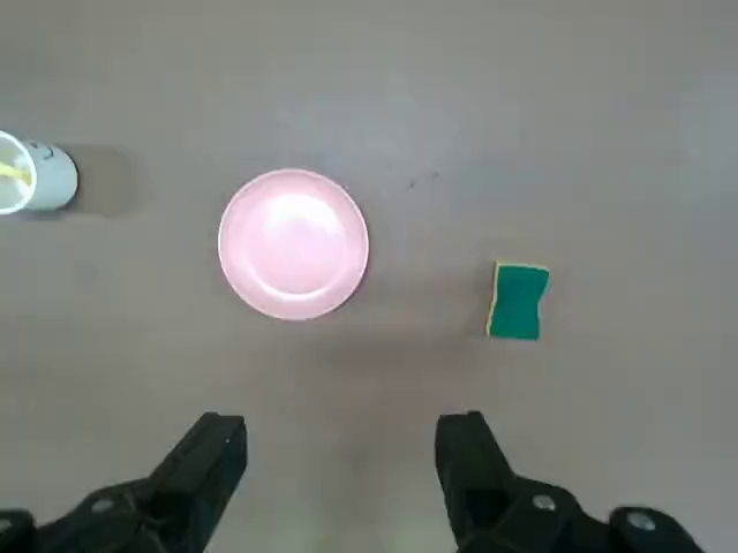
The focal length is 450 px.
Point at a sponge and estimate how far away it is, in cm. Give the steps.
Pixel: (521, 285)
Edges: (512, 338), (523, 264)
Size in the image = √((523 - 512)² + (338 - 264)²) = 75 px
Real size ≈ 10.5 cm
Distance from the camera = focal length · real size / size in the image = 450 · 10.5 / 75 = 63.0 cm
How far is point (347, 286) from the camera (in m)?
0.60
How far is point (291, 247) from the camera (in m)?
0.61
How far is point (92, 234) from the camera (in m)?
0.61
